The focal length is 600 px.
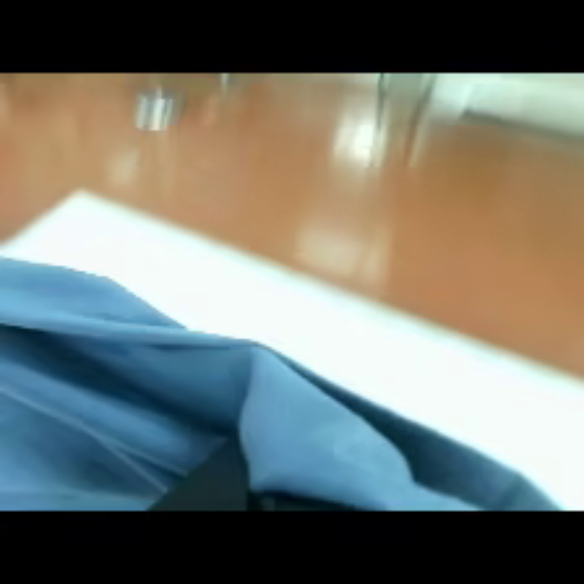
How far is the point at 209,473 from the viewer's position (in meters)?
0.153
